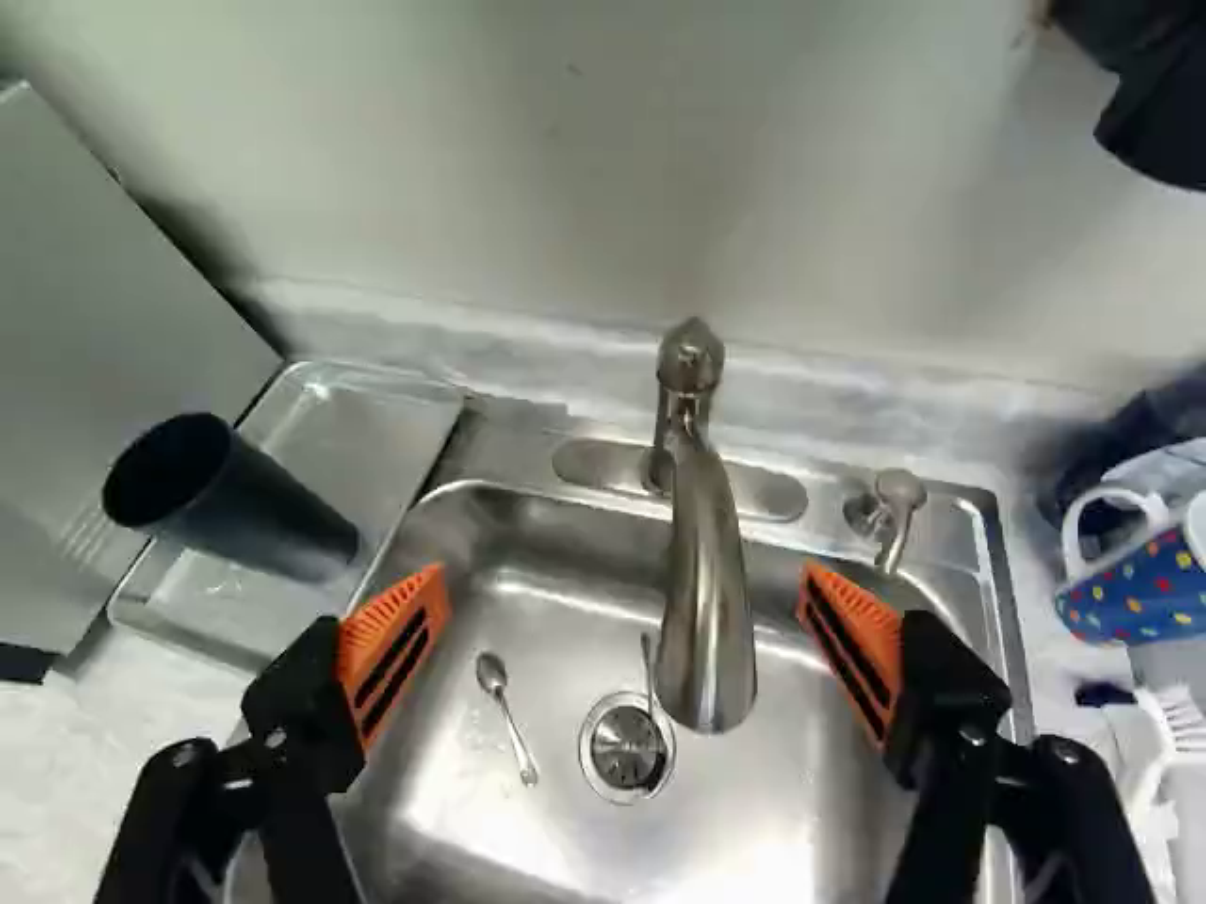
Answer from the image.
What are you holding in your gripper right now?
Nothing, the gripper is open and empty.
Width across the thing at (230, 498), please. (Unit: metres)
0.087 m
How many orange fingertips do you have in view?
Two orange fingertips
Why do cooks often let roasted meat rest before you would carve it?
Resting helps the meat keep its juices when it is cut.
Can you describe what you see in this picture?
An open gripper with orange fingertips is above a stainless steel sink with a faucet and cutlery in it, with a dark cup on a tray to the left and a colorful spotted blue mug to the right.
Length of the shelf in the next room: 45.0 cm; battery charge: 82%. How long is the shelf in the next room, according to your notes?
45.0 cm
